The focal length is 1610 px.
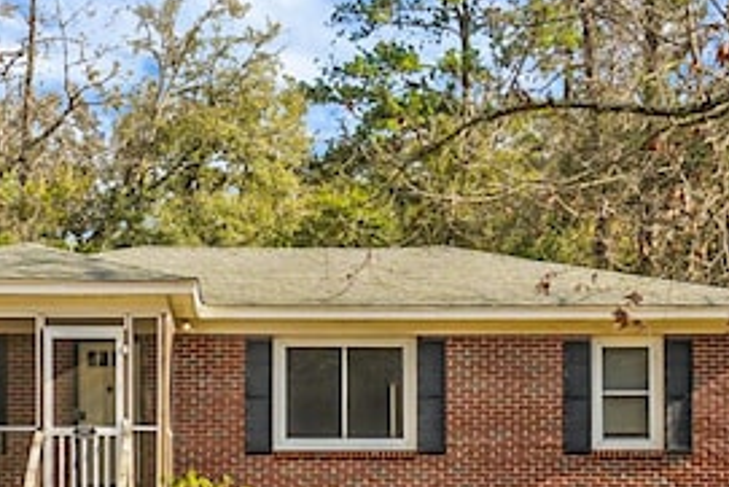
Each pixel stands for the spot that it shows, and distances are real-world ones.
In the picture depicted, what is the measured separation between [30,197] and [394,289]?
15.9 meters

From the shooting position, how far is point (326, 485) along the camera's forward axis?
18363mm

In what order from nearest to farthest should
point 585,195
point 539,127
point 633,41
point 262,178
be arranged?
point 585,195, point 633,41, point 539,127, point 262,178

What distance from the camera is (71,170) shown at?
34.7 metres

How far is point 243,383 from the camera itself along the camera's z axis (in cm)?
1839

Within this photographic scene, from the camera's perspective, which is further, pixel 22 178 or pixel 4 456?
pixel 22 178

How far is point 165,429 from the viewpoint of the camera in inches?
683

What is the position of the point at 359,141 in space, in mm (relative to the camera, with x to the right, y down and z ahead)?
(-113, -2093, 33310)

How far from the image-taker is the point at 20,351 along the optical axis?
18.5 meters

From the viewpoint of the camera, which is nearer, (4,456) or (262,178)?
(4,456)

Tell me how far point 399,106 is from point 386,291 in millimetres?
14832

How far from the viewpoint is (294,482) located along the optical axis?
722 inches

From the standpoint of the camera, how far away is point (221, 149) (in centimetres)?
3521

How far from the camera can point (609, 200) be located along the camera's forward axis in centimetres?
1147

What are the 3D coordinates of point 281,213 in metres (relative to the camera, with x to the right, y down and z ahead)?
(-1.78, -0.63, 34.48)

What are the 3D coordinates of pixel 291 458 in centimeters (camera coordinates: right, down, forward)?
(-83, 247, 1834)

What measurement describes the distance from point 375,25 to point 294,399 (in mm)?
17257

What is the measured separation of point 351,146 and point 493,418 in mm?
15878

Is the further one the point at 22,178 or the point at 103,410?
the point at 22,178

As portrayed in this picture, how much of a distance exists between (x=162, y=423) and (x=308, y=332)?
2.14 m

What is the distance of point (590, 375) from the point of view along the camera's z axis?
18.6 metres

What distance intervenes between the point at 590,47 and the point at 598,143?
9.78m

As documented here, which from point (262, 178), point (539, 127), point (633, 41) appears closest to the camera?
point (633, 41)
